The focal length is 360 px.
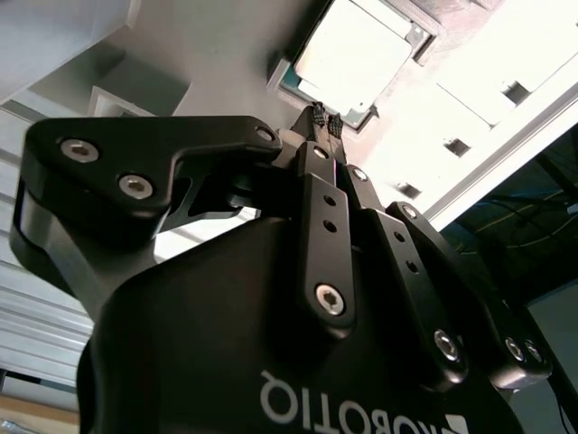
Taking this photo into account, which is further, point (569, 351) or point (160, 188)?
point (569, 351)

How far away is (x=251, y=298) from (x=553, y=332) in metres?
1.332

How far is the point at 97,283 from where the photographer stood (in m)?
0.069

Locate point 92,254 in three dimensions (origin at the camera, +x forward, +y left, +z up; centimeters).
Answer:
(7.3, 4.0, -0.8)

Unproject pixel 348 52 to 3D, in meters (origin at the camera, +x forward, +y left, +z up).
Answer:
(0.163, -0.028, 0.074)

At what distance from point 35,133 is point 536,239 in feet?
5.352

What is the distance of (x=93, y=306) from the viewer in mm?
72

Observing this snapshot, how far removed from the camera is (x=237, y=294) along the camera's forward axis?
0.241 ft

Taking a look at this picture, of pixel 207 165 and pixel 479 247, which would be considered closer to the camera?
pixel 207 165

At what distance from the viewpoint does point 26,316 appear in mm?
344

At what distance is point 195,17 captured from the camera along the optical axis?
16.7cm

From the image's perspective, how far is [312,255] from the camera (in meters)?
0.080

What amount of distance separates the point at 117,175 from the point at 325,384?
0.060 meters

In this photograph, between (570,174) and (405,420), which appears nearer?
(405,420)

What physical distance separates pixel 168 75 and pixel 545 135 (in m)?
0.214

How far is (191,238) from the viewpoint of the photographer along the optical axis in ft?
0.892

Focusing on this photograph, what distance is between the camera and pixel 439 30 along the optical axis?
0.509ft
